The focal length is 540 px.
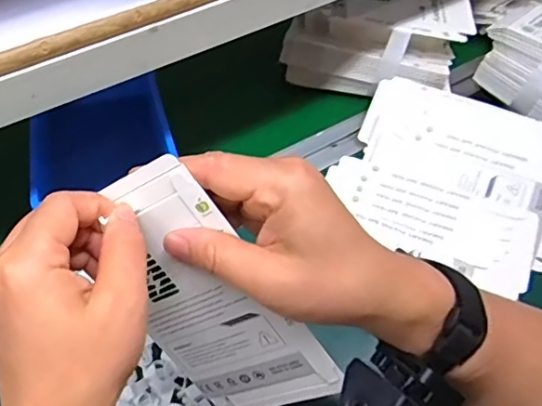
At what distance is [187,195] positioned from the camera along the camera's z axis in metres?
0.273

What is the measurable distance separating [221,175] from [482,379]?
179mm

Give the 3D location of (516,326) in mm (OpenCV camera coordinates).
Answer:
(132, 66, 349)

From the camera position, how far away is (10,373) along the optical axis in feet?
0.731

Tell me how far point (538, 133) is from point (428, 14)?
16.0 centimetres

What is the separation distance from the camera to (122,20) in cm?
33.5

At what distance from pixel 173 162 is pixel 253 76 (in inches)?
15.92

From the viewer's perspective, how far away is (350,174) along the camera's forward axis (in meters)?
0.551

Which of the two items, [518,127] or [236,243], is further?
[518,127]

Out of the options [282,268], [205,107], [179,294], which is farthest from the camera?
[205,107]

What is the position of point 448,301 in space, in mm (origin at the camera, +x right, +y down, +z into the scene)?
(85, 47, 303)

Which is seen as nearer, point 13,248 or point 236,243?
point 13,248

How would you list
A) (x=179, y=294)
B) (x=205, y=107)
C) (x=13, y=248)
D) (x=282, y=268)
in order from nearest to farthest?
(x=13, y=248) → (x=282, y=268) → (x=179, y=294) → (x=205, y=107)

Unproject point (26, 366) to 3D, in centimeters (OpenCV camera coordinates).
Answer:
(-10.0, 6.7, 21.8)

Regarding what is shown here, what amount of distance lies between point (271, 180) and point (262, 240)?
3.3cm

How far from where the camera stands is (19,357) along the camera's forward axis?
0.715ft

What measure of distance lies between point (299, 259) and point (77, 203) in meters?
0.107

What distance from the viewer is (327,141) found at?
0.608 m

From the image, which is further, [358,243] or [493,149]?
[493,149]

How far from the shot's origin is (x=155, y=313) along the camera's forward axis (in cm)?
31.8

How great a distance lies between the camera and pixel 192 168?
26.6 centimetres

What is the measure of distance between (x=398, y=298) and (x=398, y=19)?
39.5 cm

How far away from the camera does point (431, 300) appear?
0.294m
